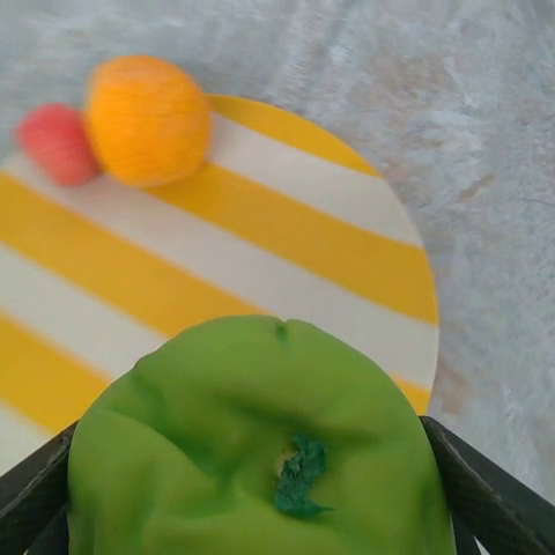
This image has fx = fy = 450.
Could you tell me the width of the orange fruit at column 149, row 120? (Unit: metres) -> Something like 0.057 m.
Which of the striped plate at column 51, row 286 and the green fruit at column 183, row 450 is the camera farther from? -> The striped plate, by depth.
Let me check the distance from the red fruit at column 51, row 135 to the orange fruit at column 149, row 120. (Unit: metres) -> About 0.055 m, straight-line.
